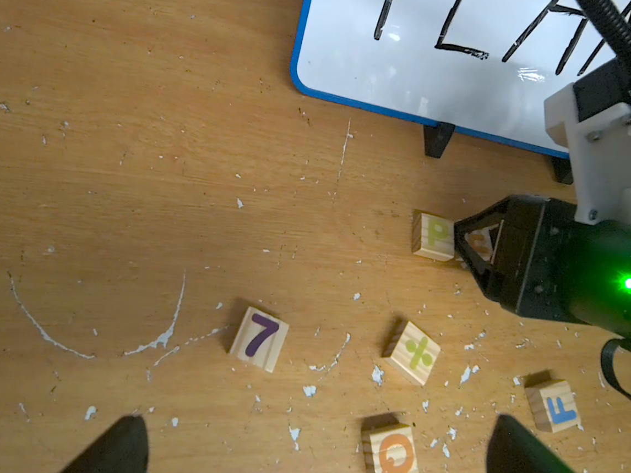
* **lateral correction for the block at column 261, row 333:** Left
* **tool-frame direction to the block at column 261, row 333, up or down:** Down
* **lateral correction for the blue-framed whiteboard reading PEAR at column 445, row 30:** Right
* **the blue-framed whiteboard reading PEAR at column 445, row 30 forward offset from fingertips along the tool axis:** 0.249 m
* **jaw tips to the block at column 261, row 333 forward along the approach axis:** 0.117 m
